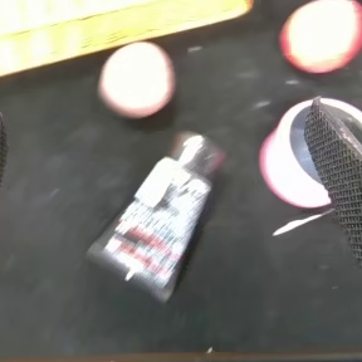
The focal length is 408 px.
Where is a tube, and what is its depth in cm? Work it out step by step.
Position in the image: (159, 223)
Edges: (125, 280), (211, 143)
Apparent size = √((211 − 125)² + (280 − 143)²) = 162 px
Physical size ≈ 13.2 cm
Depth = focal length × physical size ÷ apparent size = 408 × 13.2 ÷ 162 = 33.2 cm
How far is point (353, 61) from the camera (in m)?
0.438
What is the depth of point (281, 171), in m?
0.344
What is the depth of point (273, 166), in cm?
35.7
